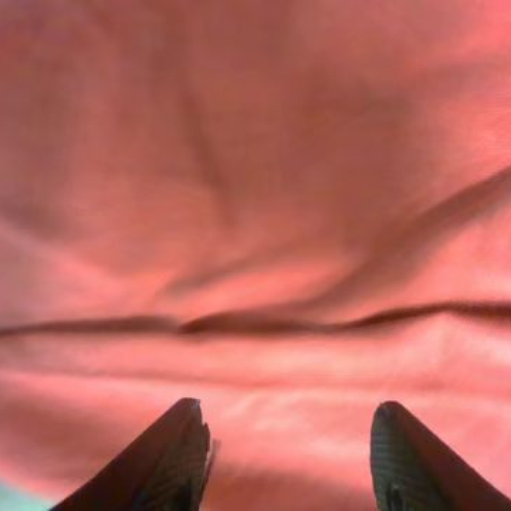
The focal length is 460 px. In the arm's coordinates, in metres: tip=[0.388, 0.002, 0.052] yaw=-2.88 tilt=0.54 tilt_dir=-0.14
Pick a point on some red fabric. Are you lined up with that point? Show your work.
Red fabric: at (345, 205)
Spot straight below the gripper: (378, 328)
Offset right in the image ≈ -0.014 m
Offset up in the image ≈ 0.038 m
Image right, in the arm's axes = (cos(yaw), sin(yaw)) = (cos(-2.88), sin(-2.88)) = (-0.966, -0.259)
Image up, in the arm's axes = (-sin(yaw), cos(yaw)) = (0.259, -0.966)
Move = offset right × image right + offset up × image up = -0.014 × (-0.966, -0.259) + 0.038 × (0.259, -0.966) = (0.023, -0.033) m
Goal = tip + move = (0.388, 0.002) + (0.023, -0.033) = (0.411, -0.031) m
Distance to move = √(0.023² + (-0.033)²) = 0.040 m
Lined up (within 0.02 m)? 0.040 ≥ 0.02, so no
